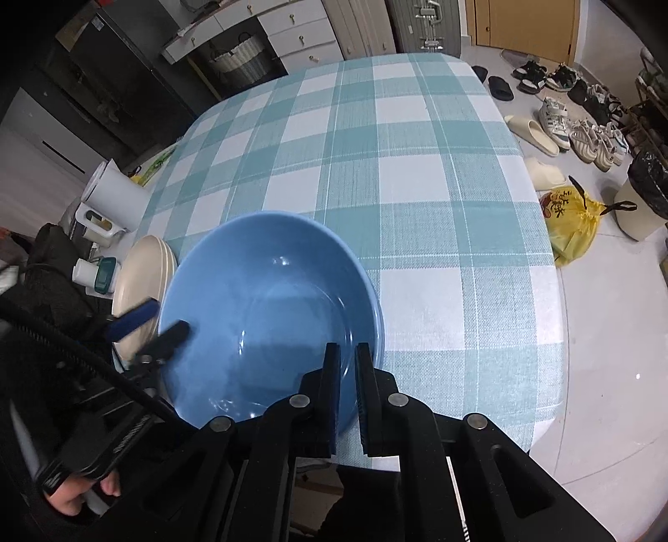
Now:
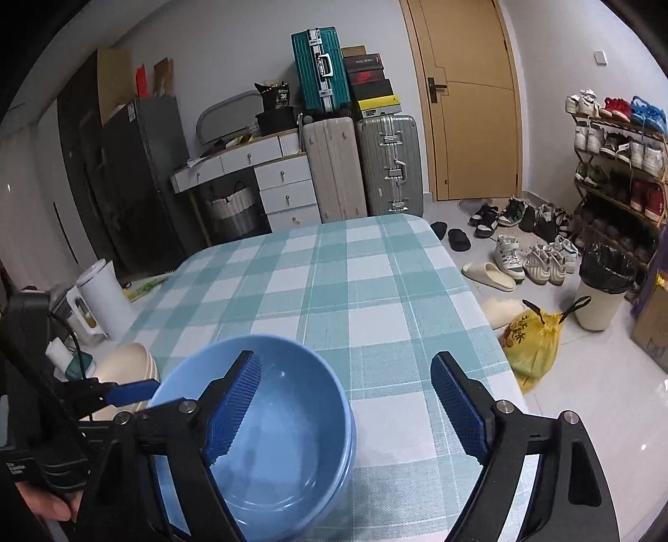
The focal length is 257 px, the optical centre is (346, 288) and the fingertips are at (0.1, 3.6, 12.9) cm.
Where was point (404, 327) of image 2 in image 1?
[443, 185]
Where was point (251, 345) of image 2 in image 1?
[261, 225]
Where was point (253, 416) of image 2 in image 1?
[273, 296]
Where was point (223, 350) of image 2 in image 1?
[229, 231]
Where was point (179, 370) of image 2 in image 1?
[191, 257]
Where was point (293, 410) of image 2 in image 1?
[314, 288]
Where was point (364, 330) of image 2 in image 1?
[397, 184]
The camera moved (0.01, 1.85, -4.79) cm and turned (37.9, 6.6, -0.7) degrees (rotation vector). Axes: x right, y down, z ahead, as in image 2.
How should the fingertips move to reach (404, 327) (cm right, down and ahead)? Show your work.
Match in image 1: (443, 185)
Lens distortion: too large to triangulate
Estimated depth ≈ 33.0 cm
Right of the camera ≈ 7.7 cm
Down from the camera ≈ 5.1 cm
From the fingertips = (right, down, depth) − fingertips = (7.7, 5.1, 33.0) − (0.1, 3.6, 12.9) = (7.6, 1.5, 20.1) cm
Would the fingertips close on that exact spot? no
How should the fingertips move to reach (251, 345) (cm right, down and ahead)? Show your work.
Match in image 1: (261, 225)
Lens distortion: too large to triangulate
Estimated depth ≈ 20.5 cm
Right of the camera ≈ -8.1 cm
Down from the camera ≈ 4.9 cm
From the fingertips = (right, down, depth) − fingertips = (-8.1, 4.9, 20.5) − (0.1, 3.6, 12.9) = (-8.2, 1.3, 7.6) cm
Would the fingertips close on that exact spot? no
